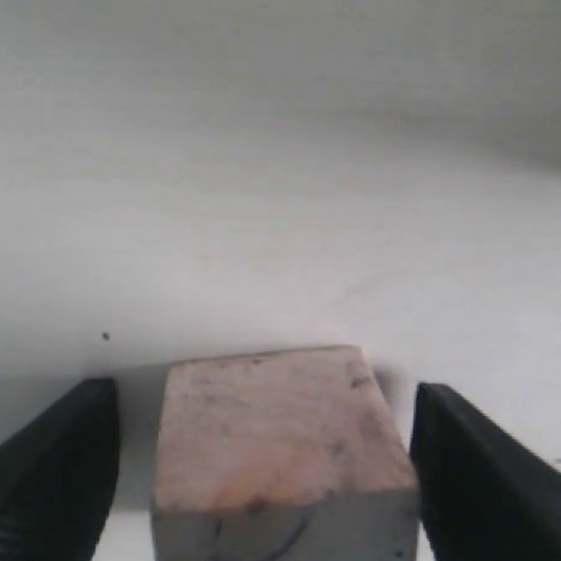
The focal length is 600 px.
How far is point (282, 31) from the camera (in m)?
0.10
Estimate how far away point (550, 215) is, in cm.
11.2
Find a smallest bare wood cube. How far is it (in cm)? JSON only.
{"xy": [285, 487], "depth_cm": 8.7}
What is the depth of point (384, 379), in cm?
12.4
